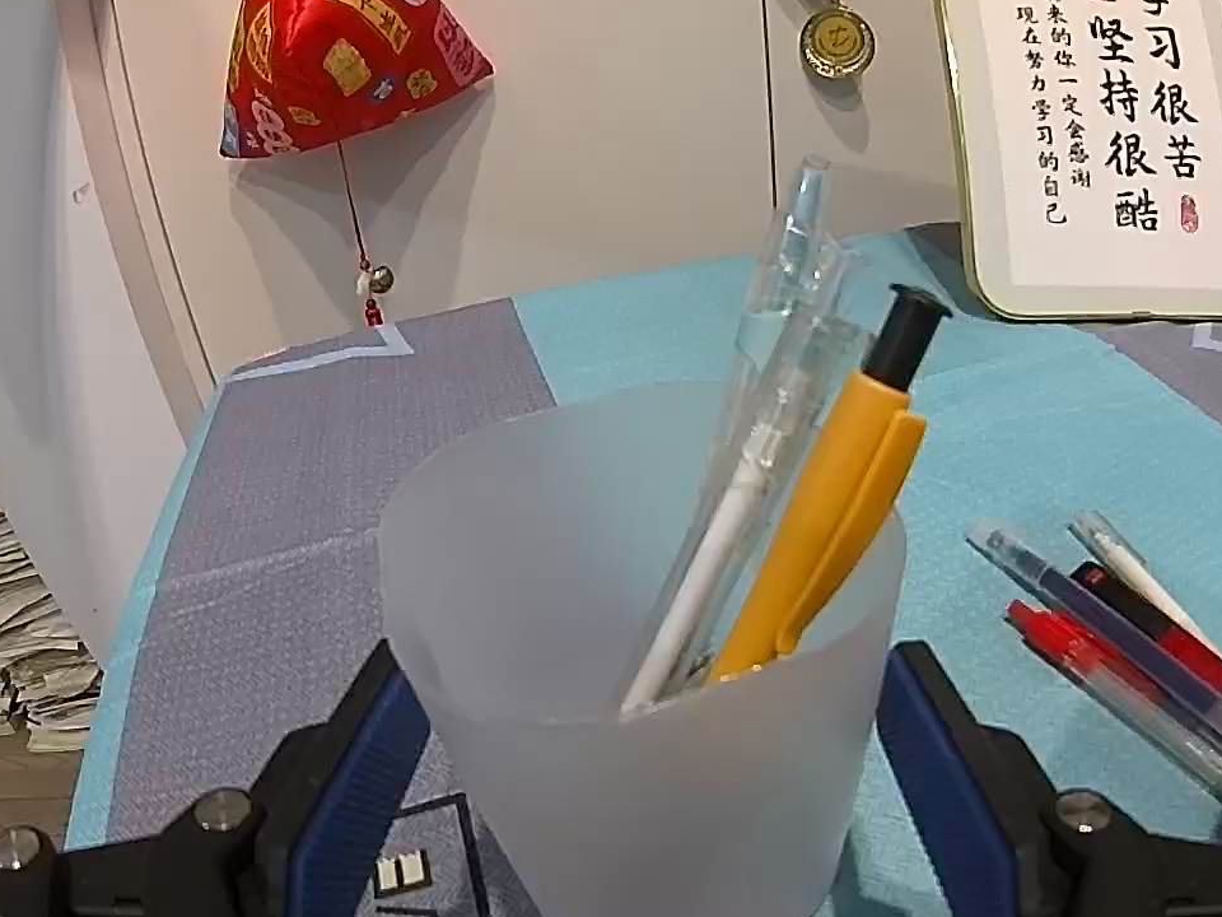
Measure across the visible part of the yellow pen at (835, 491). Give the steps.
Physical size ≈ 1.3 cm
Endpoints: (800, 475), (886, 516)
Size in the image = sqrt((886 - 800)^2 + (516 - 475)^2) = 95 px
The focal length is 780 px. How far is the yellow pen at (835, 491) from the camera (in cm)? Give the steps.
Distance from the camera = focal length * physical size / size in the image = 780 * 1.3 / 95 = 10.7 cm
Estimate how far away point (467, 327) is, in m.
0.401
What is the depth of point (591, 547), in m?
0.135
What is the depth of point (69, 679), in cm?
72.4
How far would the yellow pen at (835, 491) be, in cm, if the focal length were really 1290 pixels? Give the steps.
Distance from the camera = focal length * physical size / size in the image = 1290 * 1.3 / 95 = 17.7 cm
